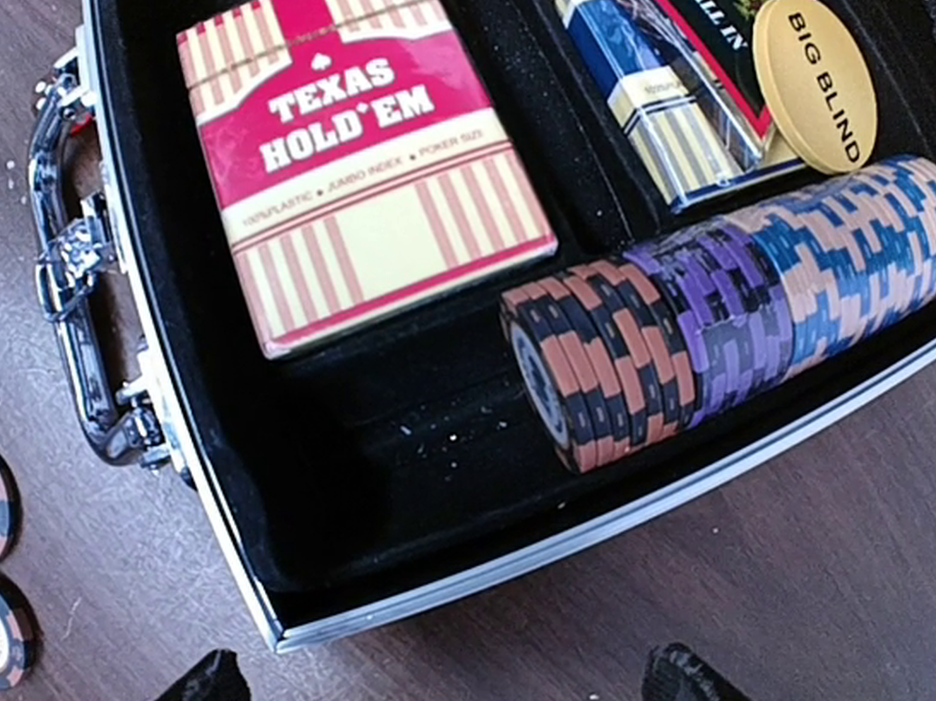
### fingertips—the red-yellow card box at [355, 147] distance?
(A) 108 millimetres (B) 63 millimetres
(A) 108 millimetres

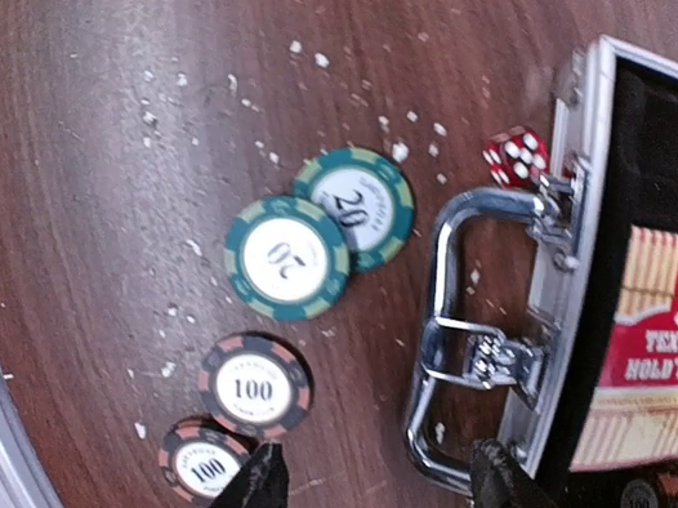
### fingertips—the metal handle at [447, 310] distance?
(A) 83 millimetres (B) 58 millimetres (C) 28 millimetres (D) 41 millimetres
(B) 58 millimetres

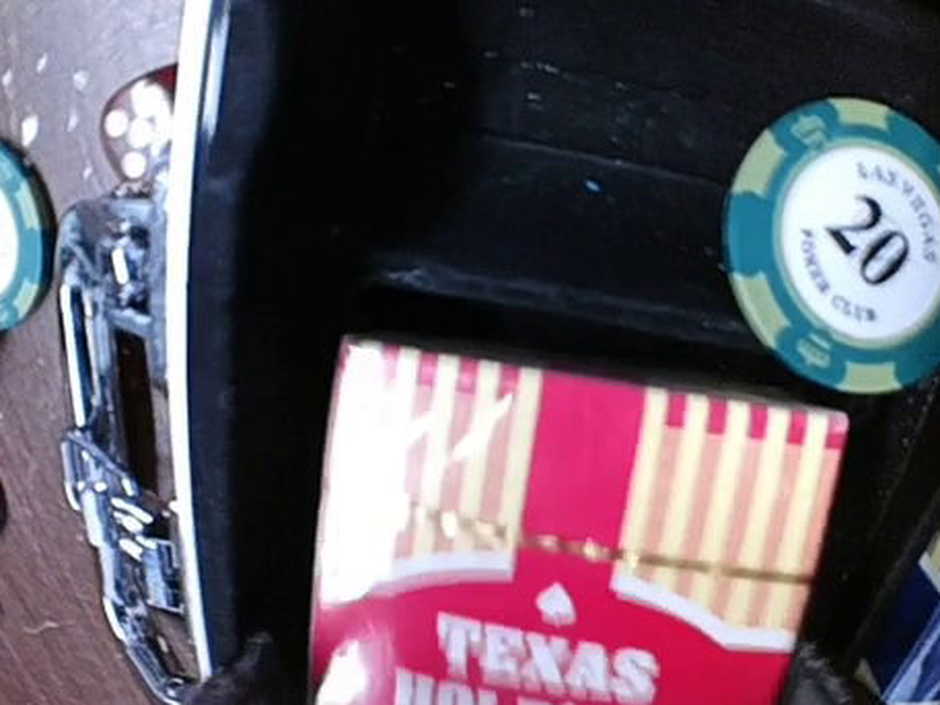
### fingertips—the card box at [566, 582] distance?
(A) 51 millimetres (B) 31 millimetres
(B) 31 millimetres

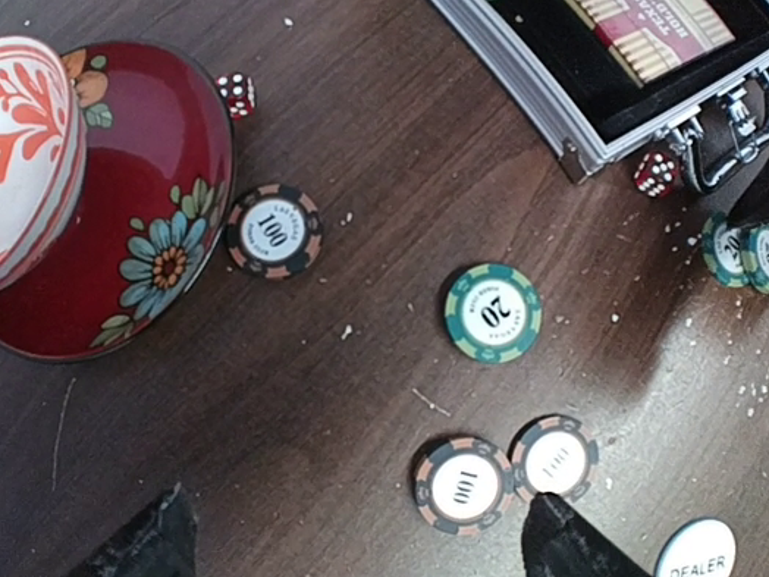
### fingertips—the red-yellow card box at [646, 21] distance?
(A) 257 millimetres (B) 64 millimetres (C) 129 millimetres
(A) 257 millimetres

